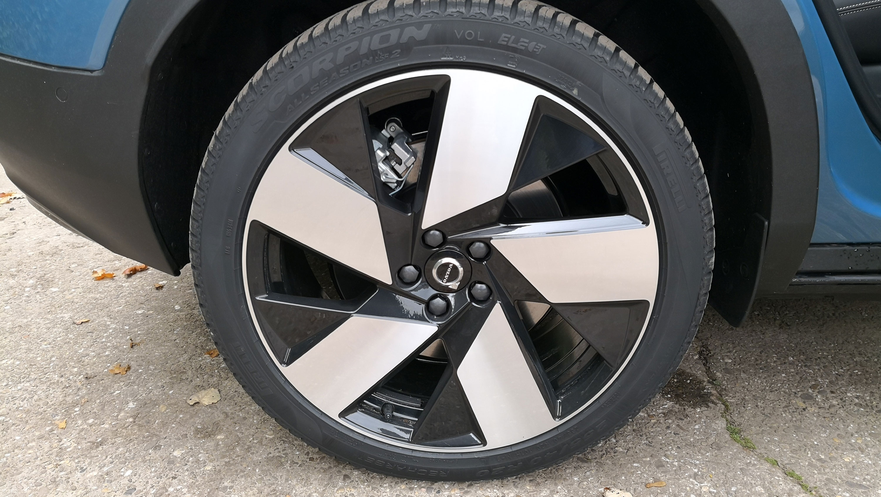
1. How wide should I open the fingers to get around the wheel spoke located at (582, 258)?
10.4 centimeters
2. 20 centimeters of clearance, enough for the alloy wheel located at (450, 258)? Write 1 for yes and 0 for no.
0
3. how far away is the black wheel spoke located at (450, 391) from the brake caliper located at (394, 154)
33.6 centimeters
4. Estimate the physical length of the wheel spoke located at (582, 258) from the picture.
25.1 centimeters
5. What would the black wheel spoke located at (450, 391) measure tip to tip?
19.7 centimeters
